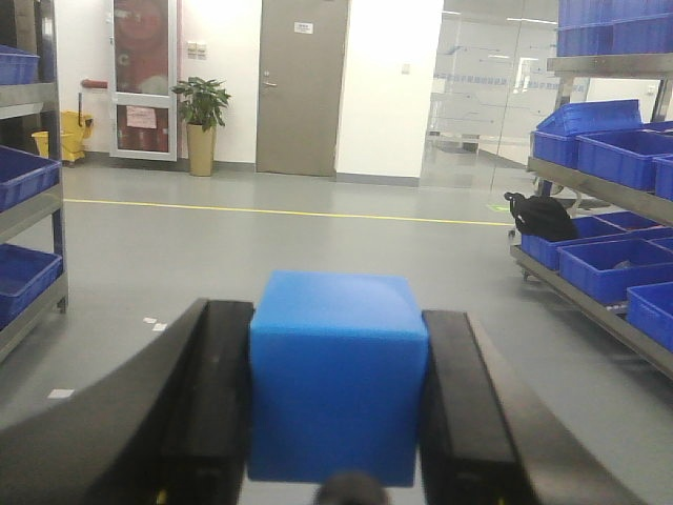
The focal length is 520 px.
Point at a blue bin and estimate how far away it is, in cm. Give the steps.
Location: (592, 230)
Edge pixels: (530, 255), (620, 227)
Apparent size = sqrt((620 - 530)^2 + (255 - 227)^2) = 94 px
Real size ≈ 46.5 cm
Depth = focal length * real size / apparent size = 520 * 46.5 / 94 = 257.2 cm
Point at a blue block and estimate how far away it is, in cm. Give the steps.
Location: (340, 339)
Edge pixels: (252, 374), (423, 382)
Apparent size = sqrt((423 - 252)^2 + (382 - 374)^2) = 171 px
Real size ≈ 3.2 cm
Depth = focal length * real size / apparent size = 520 * 3.2 / 171 = 9.7 cm
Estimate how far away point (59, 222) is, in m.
2.175
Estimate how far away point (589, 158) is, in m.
2.321
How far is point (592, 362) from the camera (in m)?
2.178
